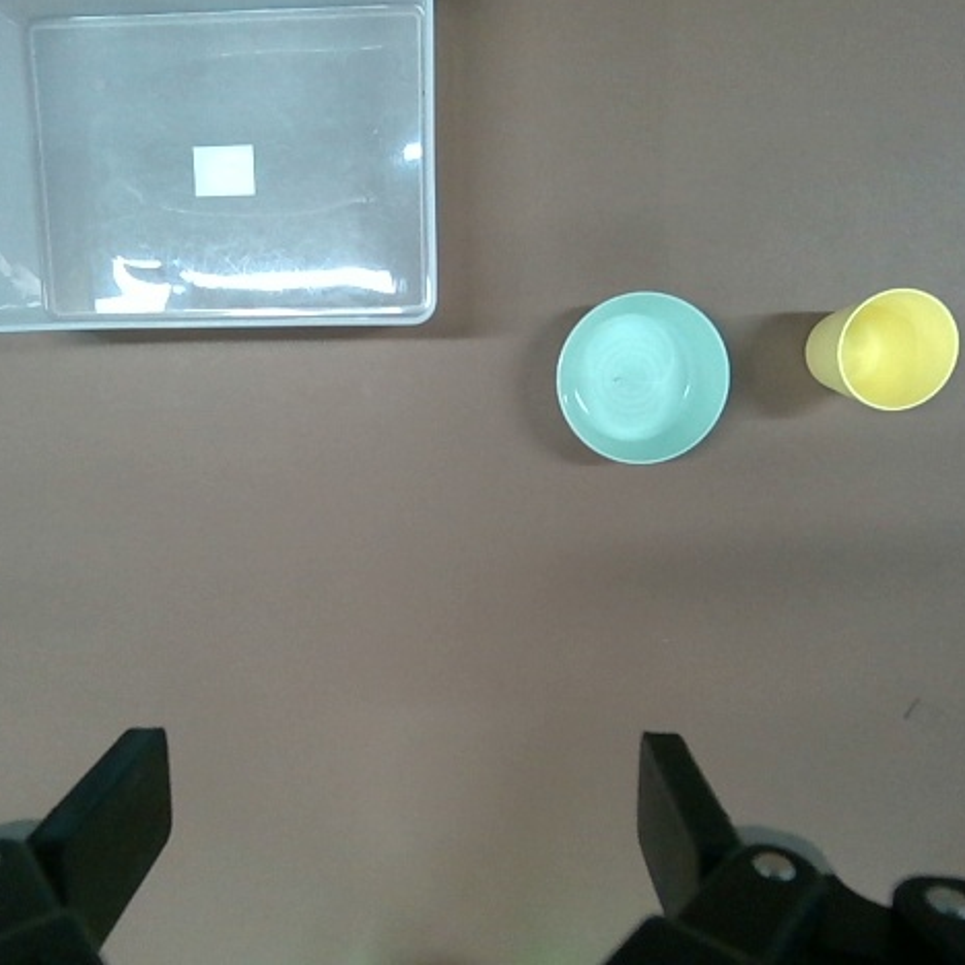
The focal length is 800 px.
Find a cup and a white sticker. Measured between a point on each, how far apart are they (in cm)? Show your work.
Cup: at (885, 351), depth ≈ 56.0 cm
White sticker: at (225, 170), depth ≈ 58.9 cm
Gap across the image ≈ 49.3 cm
Depth gap = 58.9 − 56.0 = 2.9 cm
Straight-line distance = √(gap across the image² + depth gap²) = √(49.3² + 2.9²) = 49.4 cm
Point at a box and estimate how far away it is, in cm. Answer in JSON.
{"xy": [165, 149], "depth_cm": 58.9}
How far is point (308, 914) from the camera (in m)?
0.683
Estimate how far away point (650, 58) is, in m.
0.564
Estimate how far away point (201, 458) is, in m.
0.624
